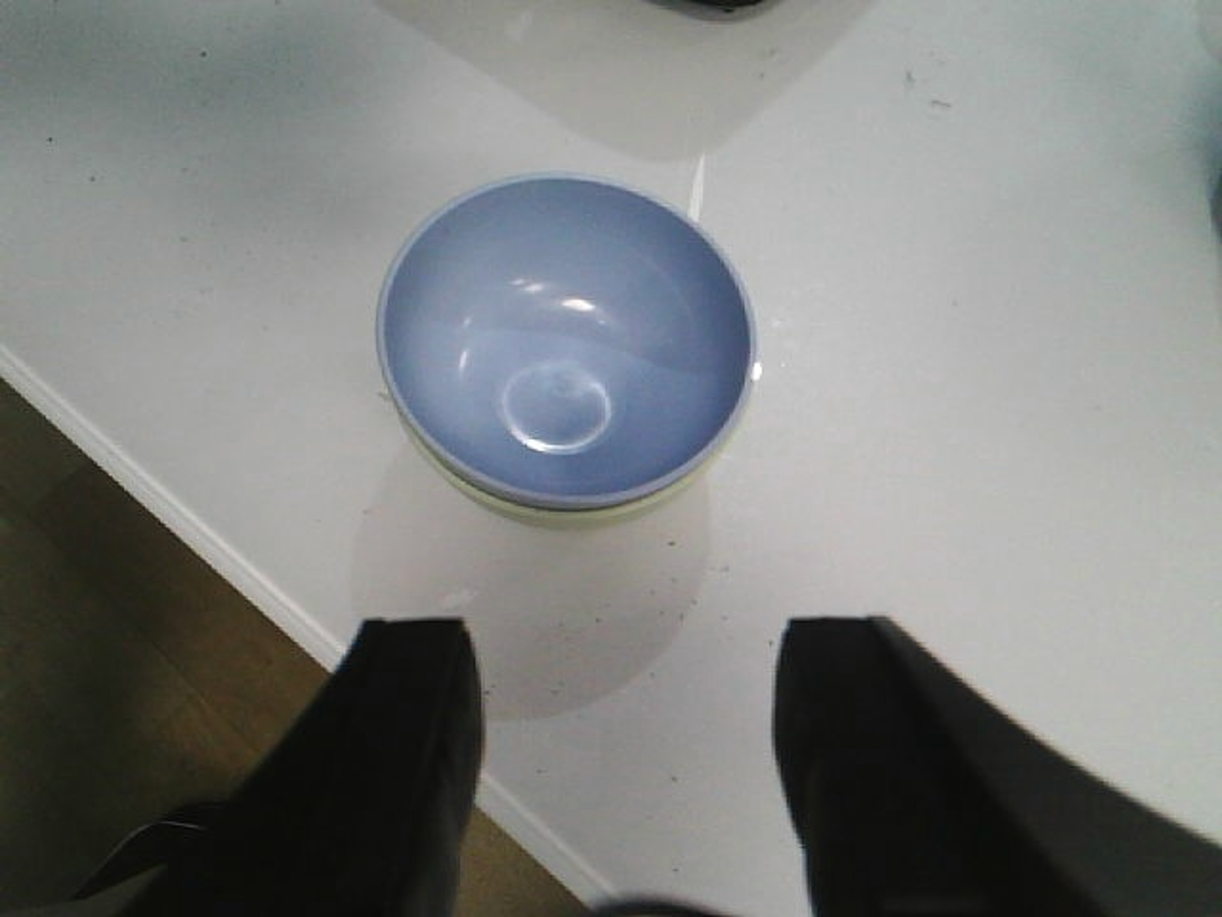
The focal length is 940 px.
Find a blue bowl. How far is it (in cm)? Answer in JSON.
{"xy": [566, 335], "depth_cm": 39.1}
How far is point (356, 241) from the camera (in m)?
0.438
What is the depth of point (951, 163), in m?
0.469
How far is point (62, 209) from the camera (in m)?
0.443
